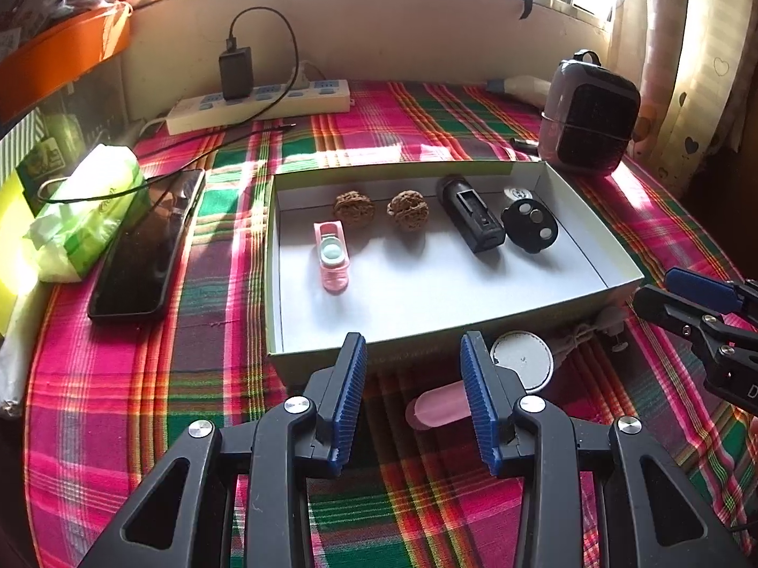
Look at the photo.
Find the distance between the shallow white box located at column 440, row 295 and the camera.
20.6 centimetres

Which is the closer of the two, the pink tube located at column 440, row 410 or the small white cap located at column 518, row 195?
The pink tube

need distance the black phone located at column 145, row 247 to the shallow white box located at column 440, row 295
22.1 centimetres

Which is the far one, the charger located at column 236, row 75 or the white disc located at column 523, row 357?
The charger

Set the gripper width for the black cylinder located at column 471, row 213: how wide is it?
2.8 centimetres

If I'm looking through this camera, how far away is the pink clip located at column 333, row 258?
18.6 centimetres

